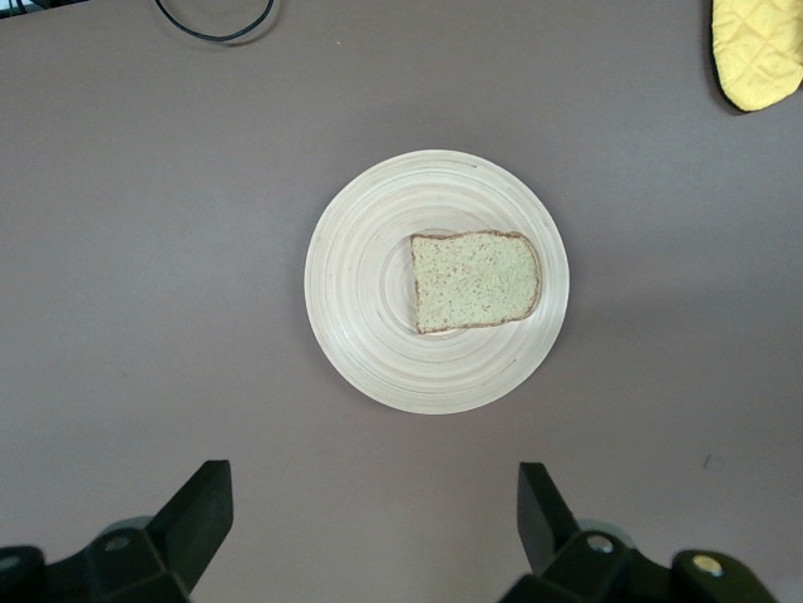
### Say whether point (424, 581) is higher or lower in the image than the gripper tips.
In the image, point (424, 581) appears lower than the gripper tips.

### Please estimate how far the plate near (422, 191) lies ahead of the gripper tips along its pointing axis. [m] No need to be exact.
Roughly 0.41 metres ahead of the tips.

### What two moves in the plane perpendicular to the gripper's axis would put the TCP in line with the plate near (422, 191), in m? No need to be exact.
Move 0.03 metres right and 0.16 metres up.

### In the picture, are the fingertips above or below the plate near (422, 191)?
In the picture, the fingertips are below the plate near (422, 191).

